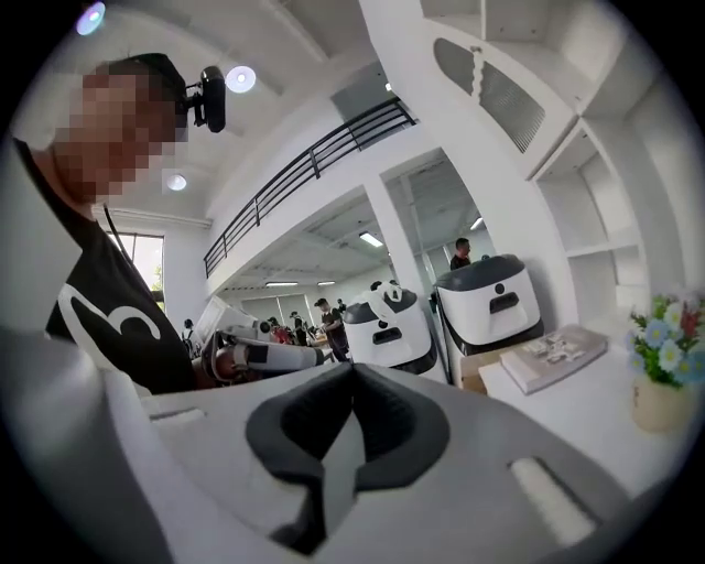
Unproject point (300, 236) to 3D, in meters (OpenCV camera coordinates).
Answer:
(-0.974, -0.817, 2.902)

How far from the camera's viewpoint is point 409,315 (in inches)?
36.39

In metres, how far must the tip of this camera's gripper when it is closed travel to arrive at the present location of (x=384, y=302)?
0.85

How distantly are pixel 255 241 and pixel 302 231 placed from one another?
2.919ft

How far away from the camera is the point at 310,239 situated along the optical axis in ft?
10.20

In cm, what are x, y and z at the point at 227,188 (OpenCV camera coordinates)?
(-329.4, -241.0, 340.1)

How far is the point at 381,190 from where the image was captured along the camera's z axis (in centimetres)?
174.6

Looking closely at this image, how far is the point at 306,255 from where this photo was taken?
13.051 feet

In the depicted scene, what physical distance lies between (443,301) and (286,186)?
3.00 m

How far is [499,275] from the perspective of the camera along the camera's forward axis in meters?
0.69

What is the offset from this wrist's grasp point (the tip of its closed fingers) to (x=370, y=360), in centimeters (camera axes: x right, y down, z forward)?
(10.9, 42.4, 82.9)

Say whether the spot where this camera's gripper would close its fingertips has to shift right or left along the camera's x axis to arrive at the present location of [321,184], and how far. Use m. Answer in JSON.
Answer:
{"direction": "left", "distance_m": 0.438}

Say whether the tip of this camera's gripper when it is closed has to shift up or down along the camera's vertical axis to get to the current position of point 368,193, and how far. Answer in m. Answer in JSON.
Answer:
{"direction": "up", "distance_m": 1.082}

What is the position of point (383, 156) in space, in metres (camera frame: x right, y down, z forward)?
(0.364, -1.489, 1.708)

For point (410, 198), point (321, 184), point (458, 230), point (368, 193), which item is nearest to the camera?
point (368, 193)

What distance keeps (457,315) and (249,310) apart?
6.13 m

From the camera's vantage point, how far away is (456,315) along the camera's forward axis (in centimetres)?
83.3

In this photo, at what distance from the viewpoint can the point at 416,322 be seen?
0.93 metres

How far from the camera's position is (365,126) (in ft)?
6.63

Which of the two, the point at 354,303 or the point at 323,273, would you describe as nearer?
the point at 354,303

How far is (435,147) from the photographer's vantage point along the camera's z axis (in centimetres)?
146.5

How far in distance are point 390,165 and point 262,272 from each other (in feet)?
12.65

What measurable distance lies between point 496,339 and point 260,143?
4977 millimetres

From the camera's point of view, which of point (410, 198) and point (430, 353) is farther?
point (410, 198)

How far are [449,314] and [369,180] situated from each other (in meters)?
1.71

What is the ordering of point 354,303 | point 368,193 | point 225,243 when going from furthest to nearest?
1. point 225,243
2. point 368,193
3. point 354,303

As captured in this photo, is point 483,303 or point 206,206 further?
point 206,206
